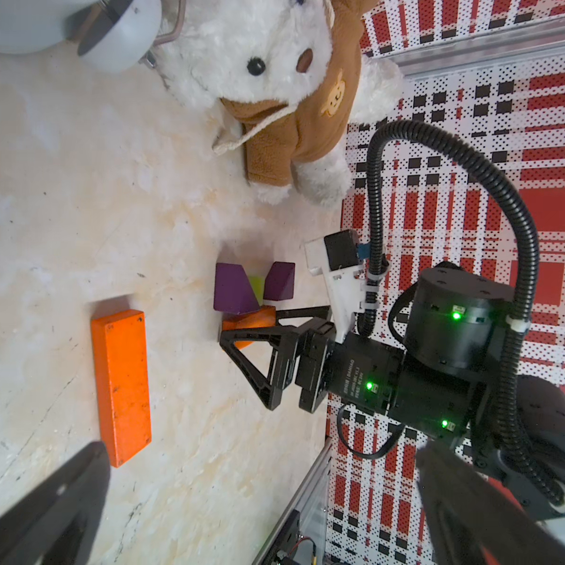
What depth does the camera see the orange bar located at (117, 332) at (millimetres)? A rough figure will do. -> 192 mm
The orange bar located at (117, 332), relative to the gripper: left side or right side? -> left
